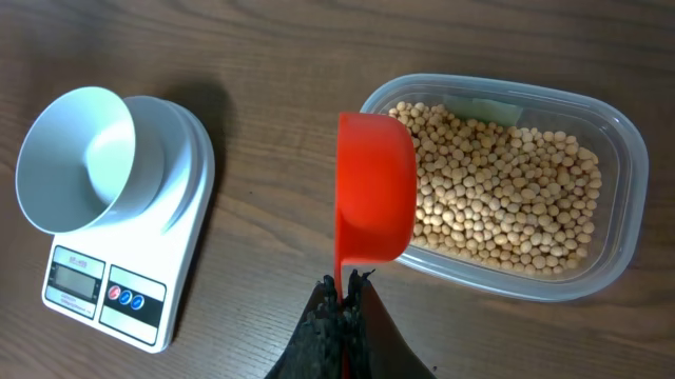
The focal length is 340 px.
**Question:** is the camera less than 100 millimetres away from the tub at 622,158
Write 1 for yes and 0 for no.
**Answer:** 0

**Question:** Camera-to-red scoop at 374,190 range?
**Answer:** It's 93 millimetres away.

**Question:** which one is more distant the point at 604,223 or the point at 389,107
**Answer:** The point at 389,107 is farther.

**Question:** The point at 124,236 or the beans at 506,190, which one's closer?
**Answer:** It's the beans at 506,190.

